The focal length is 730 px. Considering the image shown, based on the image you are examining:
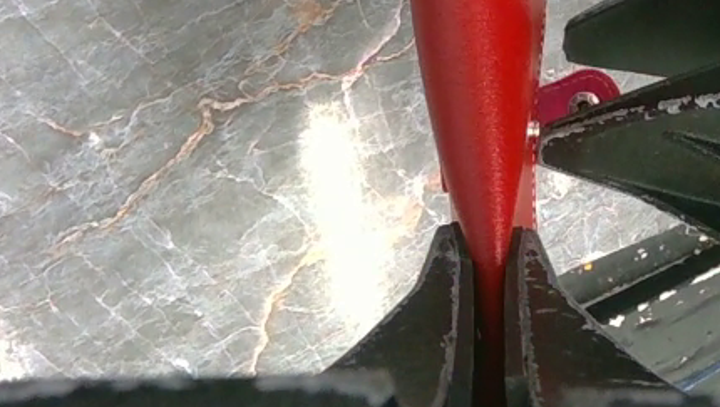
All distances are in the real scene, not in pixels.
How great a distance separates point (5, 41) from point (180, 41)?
0.150 feet

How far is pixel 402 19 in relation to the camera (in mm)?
262

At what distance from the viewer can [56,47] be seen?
22.9 cm

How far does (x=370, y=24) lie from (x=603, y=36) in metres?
0.091

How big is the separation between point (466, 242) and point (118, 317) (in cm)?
16.9

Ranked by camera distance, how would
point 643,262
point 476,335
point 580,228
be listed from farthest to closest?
point 643,262 → point 580,228 → point 476,335

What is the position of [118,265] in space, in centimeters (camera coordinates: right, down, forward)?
(-7.6, 1.9, 25.4)

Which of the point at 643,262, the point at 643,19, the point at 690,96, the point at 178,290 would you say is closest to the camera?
the point at 690,96

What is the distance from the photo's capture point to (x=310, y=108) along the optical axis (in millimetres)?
260

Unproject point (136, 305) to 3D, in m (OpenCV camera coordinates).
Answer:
(-0.071, 0.033, 0.260)

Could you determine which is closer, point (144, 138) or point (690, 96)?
point (690, 96)

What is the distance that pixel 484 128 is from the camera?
0.119m

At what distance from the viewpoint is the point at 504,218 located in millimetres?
119

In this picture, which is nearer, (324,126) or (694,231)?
(324,126)

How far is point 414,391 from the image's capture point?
0.075m

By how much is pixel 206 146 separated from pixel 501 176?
0.501 feet

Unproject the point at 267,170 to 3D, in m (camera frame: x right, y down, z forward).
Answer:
(-0.031, -0.012, 0.261)

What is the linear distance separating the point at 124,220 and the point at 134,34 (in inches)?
2.33

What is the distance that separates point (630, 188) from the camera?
175mm

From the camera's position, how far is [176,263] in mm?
261

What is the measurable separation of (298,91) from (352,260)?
6.8 cm

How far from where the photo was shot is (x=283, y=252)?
272 millimetres

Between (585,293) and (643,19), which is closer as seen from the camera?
(643,19)
